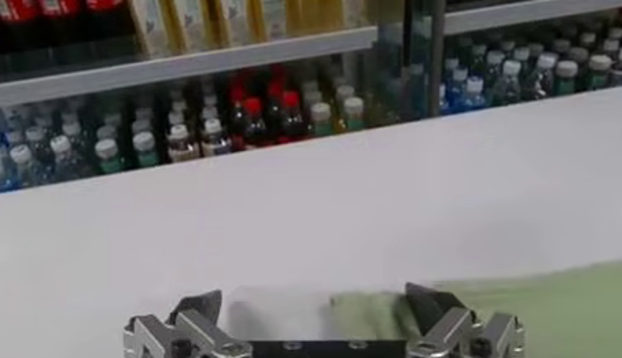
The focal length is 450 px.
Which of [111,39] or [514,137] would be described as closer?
[514,137]

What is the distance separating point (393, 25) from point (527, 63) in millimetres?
408

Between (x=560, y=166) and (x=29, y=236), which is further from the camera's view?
(x=560, y=166)

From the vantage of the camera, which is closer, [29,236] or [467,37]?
[29,236]

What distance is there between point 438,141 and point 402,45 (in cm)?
48.3

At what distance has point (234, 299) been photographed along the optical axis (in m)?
0.234

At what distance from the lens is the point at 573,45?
1134 mm

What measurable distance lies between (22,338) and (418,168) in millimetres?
261

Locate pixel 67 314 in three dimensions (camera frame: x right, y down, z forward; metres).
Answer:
(-0.129, 0.072, 0.231)

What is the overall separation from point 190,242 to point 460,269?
6.17 inches

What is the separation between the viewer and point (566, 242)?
0.255 m

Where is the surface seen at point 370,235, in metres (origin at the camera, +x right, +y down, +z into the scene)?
(0.035, 0.033, 0.270)

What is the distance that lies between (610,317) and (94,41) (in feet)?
2.737

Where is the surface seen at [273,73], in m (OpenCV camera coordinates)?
(-0.084, -0.234, 1.012)

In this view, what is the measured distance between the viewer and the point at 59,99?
100.3cm

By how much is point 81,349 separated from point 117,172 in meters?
0.746

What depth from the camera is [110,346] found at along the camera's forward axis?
0.700 ft

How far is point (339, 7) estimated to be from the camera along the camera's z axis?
85.0cm

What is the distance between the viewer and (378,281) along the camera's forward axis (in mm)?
239

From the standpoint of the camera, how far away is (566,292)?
0.739ft

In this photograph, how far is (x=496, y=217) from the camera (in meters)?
0.276

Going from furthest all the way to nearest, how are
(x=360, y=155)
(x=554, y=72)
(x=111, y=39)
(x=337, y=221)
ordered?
(x=554, y=72) → (x=111, y=39) → (x=360, y=155) → (x=337, y=221)

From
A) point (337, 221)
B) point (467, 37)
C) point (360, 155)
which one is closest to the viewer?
point (337, 221)
